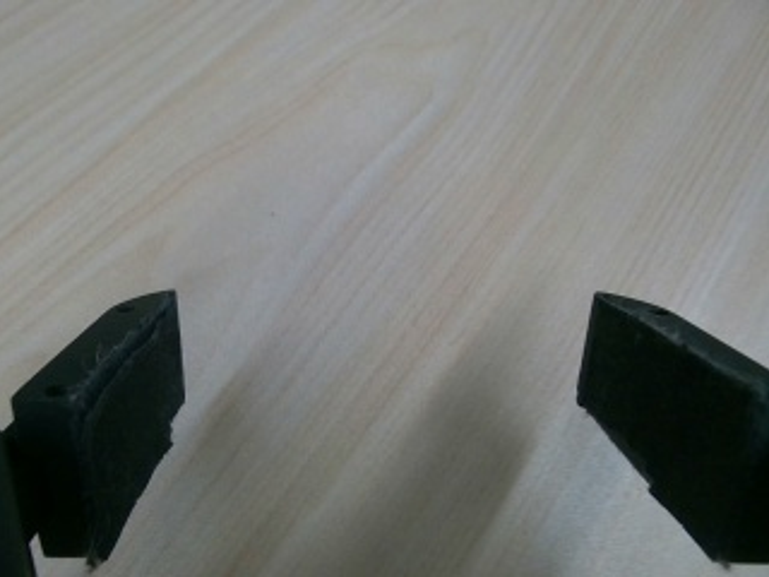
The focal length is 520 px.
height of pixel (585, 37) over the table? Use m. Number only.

0.000

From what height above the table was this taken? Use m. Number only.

0.119

